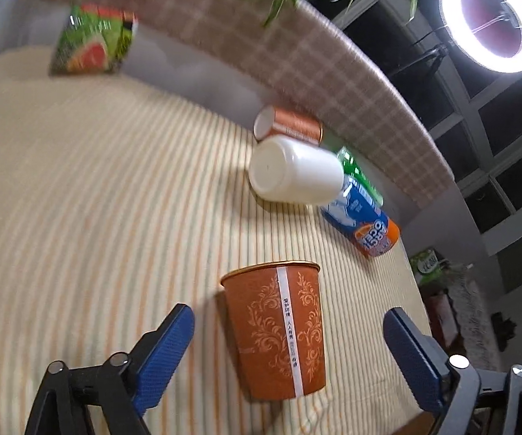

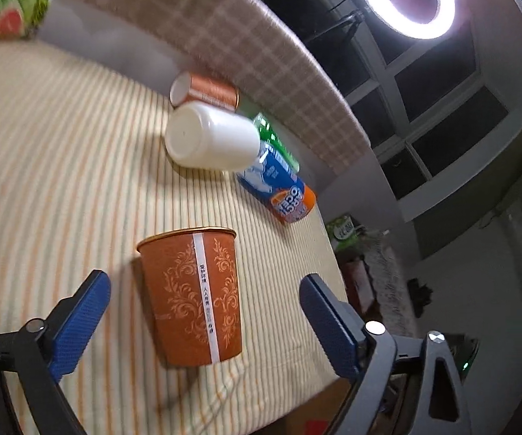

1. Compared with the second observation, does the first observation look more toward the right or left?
left
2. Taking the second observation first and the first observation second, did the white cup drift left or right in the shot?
right
